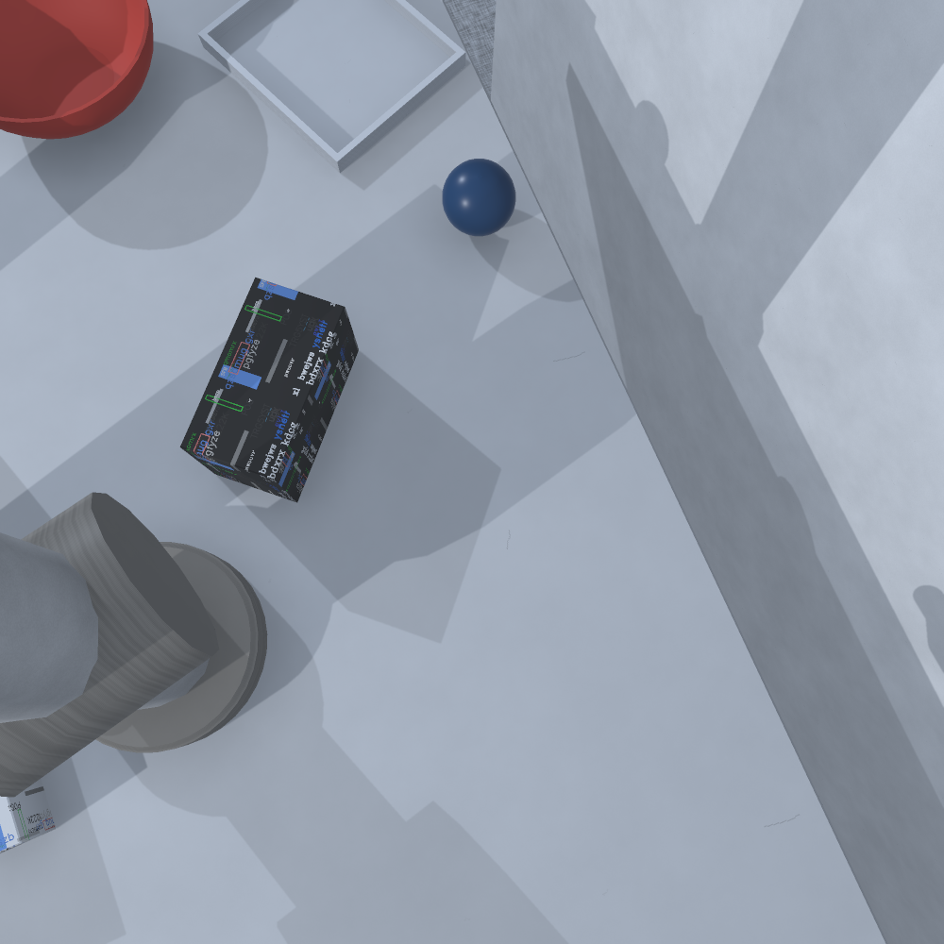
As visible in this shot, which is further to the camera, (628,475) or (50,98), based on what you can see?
(50,98)

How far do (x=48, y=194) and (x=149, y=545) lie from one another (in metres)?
0.369

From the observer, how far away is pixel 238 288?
638mm

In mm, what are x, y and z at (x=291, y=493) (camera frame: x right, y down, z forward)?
(-127, 15, 574)

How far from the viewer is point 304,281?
0.640m

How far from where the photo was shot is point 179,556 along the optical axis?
55.5 cm

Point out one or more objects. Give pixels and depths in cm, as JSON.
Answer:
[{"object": "box", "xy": [274, 390], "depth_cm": 53.6}]

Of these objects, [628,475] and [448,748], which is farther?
[628,475]

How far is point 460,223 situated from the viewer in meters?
0.617

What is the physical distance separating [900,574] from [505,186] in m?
0.429

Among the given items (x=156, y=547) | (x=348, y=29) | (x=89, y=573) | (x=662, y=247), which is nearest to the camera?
(x=89, y=573)

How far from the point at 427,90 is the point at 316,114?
0.093 meters

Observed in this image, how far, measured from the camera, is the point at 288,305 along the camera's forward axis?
550 millimetres

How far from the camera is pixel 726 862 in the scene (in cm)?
54.9

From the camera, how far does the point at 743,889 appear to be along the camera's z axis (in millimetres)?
545

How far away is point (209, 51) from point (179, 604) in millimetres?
498

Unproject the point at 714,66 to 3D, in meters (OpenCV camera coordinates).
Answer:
(0.185, -0.310, 0.625)

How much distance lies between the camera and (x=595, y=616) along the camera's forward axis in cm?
58.5
